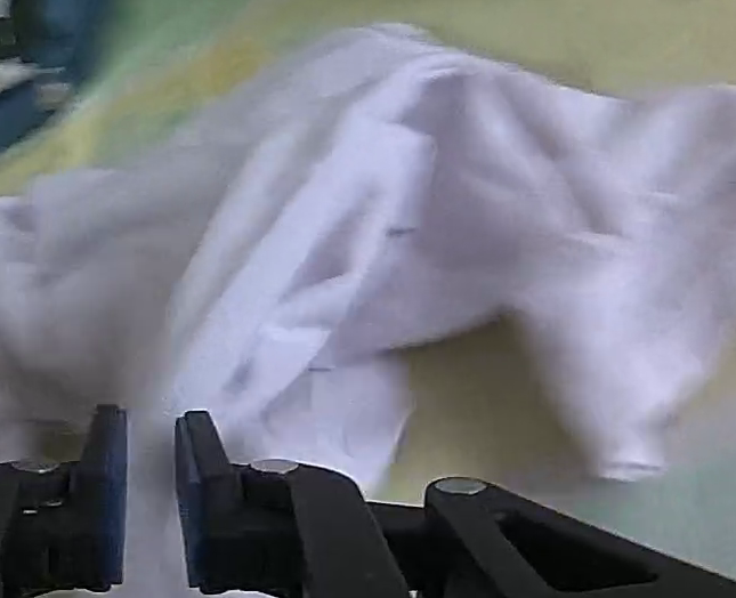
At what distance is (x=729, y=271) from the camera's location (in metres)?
0.253

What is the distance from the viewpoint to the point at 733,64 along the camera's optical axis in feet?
0.943

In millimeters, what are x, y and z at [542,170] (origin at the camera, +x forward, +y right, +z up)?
(269, 57, 40)

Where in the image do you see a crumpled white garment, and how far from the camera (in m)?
(494, 208), 0.268 m

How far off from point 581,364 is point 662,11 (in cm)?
15.8

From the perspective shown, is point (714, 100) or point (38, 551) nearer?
point (38, 551)

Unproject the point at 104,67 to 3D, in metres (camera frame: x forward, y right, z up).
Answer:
(0.540, -0.175, 0.157)

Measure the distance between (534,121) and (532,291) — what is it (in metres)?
0.059

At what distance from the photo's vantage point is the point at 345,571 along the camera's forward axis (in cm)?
7.9

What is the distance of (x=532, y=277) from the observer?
0.261m

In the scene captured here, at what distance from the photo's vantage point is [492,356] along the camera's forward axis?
0.286m

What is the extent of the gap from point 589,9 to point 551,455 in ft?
0.613

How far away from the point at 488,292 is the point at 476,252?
13mm

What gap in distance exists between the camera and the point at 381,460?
285 millimetres

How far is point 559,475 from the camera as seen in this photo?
0.847 ft

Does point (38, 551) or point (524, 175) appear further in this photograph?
point (524, 175)

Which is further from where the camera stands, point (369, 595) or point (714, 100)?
point (714, 100)

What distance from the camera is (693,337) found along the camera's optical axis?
9.82 inches
